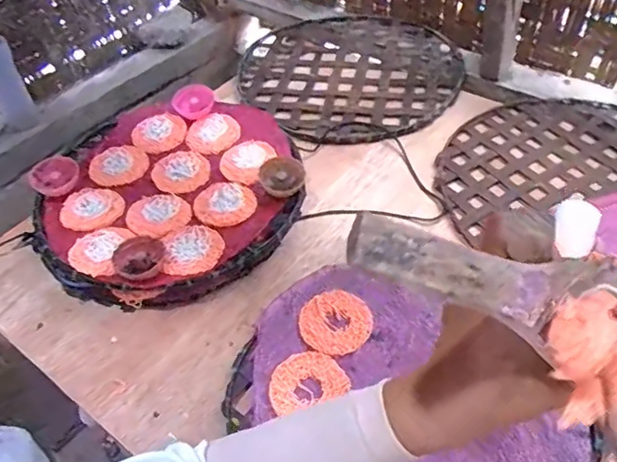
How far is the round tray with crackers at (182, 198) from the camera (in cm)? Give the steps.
Endpoints: (43, 264), (291, 140)
Real size ≈ 38.3 cm
Apparent size = √((291 - 43)² + (264 - 140)²) = 277 px
Focal length ≈ 540 px
Distance from the camera = focal length · real size / apparent size = 540 · 38.3 / 277 = 74.7 cm
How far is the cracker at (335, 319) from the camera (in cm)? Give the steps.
Endpoints: (297, 323), (374, 323)
Real size ≈ 8.6 cm
Apparent size = 374 - 297 = 77 px
Distance from the camera = focal length · real size / apparent size = 540 · 8.6 / 77 = 60.3 cm
